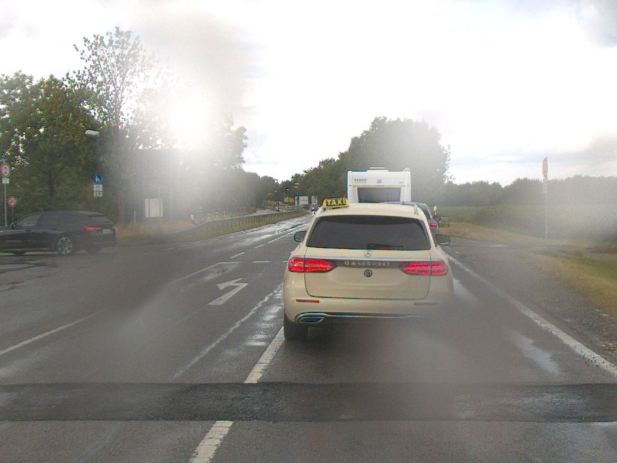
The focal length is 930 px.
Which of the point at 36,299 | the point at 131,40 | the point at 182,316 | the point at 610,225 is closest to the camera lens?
the point at 182,316

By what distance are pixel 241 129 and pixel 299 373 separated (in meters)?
66.4

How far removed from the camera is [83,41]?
57.6m

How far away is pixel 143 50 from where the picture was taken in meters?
56.6

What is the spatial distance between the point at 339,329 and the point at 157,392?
2.19 m

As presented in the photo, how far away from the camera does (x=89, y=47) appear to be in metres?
57.3

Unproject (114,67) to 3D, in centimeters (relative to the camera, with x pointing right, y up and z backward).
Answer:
(-1150, 929, -5577)

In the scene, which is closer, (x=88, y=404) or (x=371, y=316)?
(x=88, y=404)

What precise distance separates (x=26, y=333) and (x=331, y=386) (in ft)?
14.6

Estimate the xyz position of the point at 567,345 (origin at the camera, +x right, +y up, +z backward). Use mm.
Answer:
(2771, -1168, -9795)

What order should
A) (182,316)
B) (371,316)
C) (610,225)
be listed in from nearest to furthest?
(371,316)
(182,316)
(610,225)

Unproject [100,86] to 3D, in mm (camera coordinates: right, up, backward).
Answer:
(-12297, 8207, -55648)

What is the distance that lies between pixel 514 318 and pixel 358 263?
3783mm

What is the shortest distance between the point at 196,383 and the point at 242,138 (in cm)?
6668

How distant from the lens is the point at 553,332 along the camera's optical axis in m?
11.0

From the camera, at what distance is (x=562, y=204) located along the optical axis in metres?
57.1

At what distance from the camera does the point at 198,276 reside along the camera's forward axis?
65.1 ft

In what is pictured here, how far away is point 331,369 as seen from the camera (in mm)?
8963

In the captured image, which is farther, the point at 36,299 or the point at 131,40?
the point at 131,40

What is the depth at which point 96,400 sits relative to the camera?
740cm

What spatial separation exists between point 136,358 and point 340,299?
2059 mm

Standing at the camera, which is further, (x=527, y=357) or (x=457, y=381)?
(x=527, y=357)

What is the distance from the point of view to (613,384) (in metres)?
7.80
